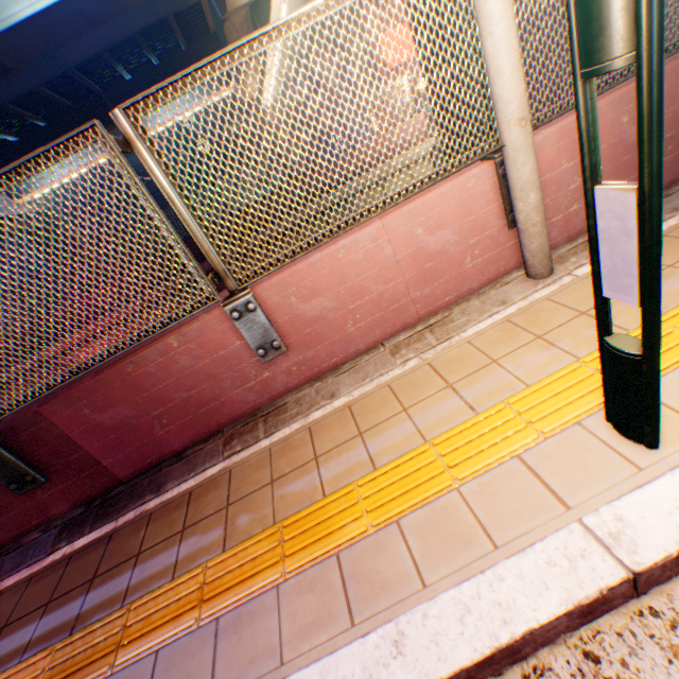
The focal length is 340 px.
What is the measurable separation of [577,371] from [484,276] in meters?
1.29

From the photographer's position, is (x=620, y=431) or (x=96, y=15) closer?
(x=620, y=431)

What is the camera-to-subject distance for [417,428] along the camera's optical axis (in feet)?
7.03

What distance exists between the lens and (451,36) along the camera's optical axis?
3.85 metres

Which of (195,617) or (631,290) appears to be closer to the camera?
(631,290)

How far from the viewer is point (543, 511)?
4.82 feet

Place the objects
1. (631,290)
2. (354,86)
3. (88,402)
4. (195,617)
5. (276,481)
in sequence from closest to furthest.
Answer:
1. (631,290)
2. (195,617)
3. (276,481)
4. (88,402)
5. (354,86)

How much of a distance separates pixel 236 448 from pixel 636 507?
248 cm

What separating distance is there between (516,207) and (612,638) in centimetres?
250

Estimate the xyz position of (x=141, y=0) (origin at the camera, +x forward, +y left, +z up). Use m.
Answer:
(10.95, 6.38, 10.93)

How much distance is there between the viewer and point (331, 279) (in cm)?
271

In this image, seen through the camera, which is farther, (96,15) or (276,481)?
(96,15)

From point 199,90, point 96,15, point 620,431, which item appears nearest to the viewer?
point 620,431

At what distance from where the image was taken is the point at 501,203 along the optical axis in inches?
109

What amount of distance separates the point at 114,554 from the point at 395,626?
2.15 metres

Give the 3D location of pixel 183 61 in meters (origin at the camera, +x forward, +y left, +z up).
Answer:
(18.83, 8.68, 15.44)

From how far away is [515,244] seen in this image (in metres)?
2.94

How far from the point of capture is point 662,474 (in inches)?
54.7

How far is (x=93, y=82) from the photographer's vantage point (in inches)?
702

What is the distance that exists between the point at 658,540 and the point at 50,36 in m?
16.8

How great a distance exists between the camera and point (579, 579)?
1242mm

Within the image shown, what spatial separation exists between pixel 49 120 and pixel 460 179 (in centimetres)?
2560

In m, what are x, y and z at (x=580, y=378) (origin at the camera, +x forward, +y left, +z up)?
(1.90, -1.35, -0.22)
